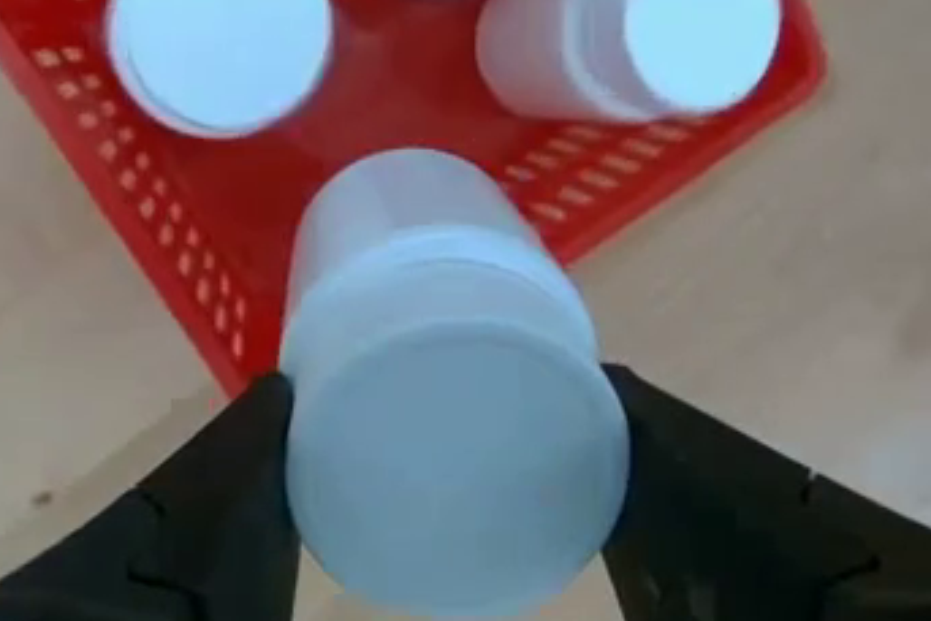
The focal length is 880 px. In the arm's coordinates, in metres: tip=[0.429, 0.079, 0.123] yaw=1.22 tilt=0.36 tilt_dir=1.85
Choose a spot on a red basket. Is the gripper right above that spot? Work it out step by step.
Red basket: pixel (202, 237)
Going straight down, the gripper lands at: (433, 397)
Error right in the picture ≈ -0.017 m
Error up in the picture ≈ 0.009 m
Picture right, in the arm's axes = (cos(yaw), sin(yaw)) = (cos(1.22), sin(1.22)) = (0.344, 0.939)
Picture up, in the arm's axes = (-sin(yaw), cos(yaw)) = (-0.939, 0.344)
Move = error right * picture right + error up * picture up = -0.017 * (0.344, 0.939) + 0.009 * (-0.939, 0.344) = (-0.014, -0.013) m
Target = tip + move = (0.429, 0.079) + (-0.014, -0.013) = (0.415, 0.066) m
Length of the move = sqrt((-0.014)^2 + (-0.013)^2) = 0.019 m
Lined up (within 0.02 m)? 0.019 < 0.02, so yes
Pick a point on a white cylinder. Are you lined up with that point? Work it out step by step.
White cylinder: pixel (631, 33)
Going straight down, the gripper lands at: (433, 397)
Error right in the picture ≈ 0.059 m
Error up in the picture ≈ 0.050 m
Picture right, in the arm's axes = (cos(yaw), sin(yaw)) = (cos(1.22), sin(1.22)) = (0.344, 0.939)
Picture up, in the arm's axes = (-sin(yaw), cos(yaw)) = (-0.939, 0.344)
Move = error right * picture right + error up * picture up = 0.059 * (0.344, 0.939) + 0.050 * (-0.939, 0.344) = (-0.027, 0.073) m
Target = tip + move = (0.429, 0.079) + (-0.027, 0.073) = (0.402, 0.152) m
Length of the move = sqrt((-0.027)^2 + 0.073^2) = 0.078 m
Lined up (within 0.02 m)? 0.078 >= 0.02, so no
